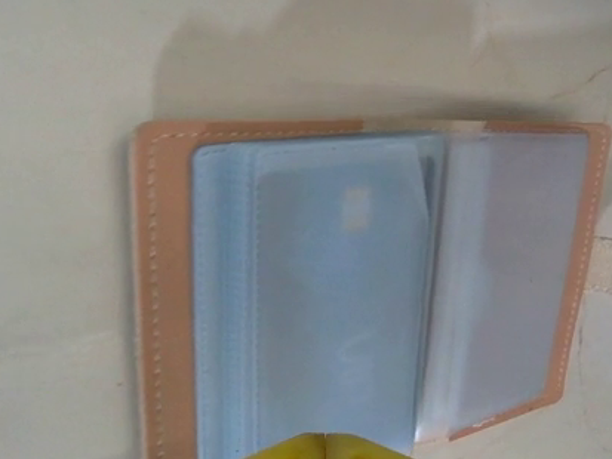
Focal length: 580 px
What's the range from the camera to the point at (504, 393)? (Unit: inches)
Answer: 7.8 inches or so.
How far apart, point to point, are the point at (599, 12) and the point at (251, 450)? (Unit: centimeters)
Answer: Around 17.6 centimeters, point to point.
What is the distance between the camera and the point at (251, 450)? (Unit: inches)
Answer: Roughly 5.4 inches from the viewpoint.
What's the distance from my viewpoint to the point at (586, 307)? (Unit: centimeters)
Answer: Approximately 23.7 centimeters.
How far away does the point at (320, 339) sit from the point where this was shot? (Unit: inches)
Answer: Maybe 5.5 inches.
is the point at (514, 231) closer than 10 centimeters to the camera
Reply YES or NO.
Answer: NO
